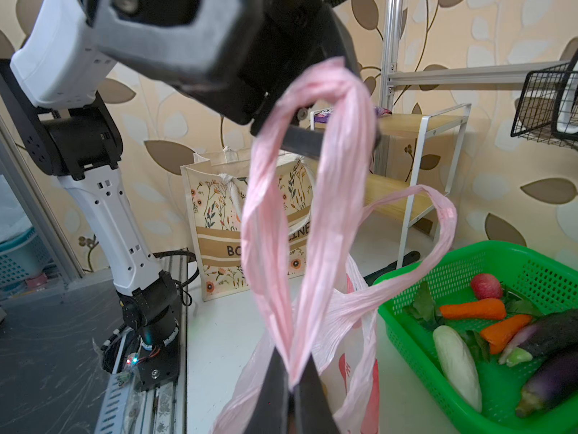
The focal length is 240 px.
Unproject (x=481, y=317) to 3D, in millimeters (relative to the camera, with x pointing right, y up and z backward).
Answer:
(368, -180, -464)

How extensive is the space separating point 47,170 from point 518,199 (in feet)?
2.745

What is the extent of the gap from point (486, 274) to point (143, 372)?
2.253 ft

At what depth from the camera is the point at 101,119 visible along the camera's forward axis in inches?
13.28

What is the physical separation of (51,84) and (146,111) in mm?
396

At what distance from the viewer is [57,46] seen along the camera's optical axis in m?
0.223

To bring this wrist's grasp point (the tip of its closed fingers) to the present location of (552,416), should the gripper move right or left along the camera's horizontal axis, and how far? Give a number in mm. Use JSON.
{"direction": "right", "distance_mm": 291}

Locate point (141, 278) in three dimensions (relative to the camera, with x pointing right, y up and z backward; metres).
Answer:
(-0.242, -0.094, -0.403)

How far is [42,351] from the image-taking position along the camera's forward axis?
0.505m

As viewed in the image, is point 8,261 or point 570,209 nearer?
point 570,209

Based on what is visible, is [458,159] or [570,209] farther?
[458,159]

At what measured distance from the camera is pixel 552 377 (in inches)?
13.92

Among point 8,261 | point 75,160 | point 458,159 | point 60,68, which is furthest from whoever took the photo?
point 8,261

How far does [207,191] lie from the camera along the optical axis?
19.46 inches

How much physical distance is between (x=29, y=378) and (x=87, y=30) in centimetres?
58.7

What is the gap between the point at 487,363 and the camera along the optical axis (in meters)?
0.404

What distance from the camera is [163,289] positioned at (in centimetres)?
44.6

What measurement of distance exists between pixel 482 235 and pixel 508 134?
0.236 metres

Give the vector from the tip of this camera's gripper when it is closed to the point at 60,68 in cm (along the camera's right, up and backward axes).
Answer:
(-22.2, 18.3, -13.9)

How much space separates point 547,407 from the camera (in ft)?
1.126

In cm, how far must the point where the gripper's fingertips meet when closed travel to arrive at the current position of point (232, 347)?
44.6

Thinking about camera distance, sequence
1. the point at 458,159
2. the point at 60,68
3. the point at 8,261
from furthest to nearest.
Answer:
the point at 8,261, the point at 458,159, the point at 60,68

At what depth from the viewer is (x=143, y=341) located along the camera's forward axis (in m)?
0.470

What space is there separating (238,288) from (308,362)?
0.570 m

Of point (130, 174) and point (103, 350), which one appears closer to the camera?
point (103, 350)

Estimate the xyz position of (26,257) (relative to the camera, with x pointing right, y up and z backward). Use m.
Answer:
(-0.711, -0.102, -0.667)

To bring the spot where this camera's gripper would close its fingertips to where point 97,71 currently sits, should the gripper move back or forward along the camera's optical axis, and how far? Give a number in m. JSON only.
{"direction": "forward", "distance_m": 0.159}
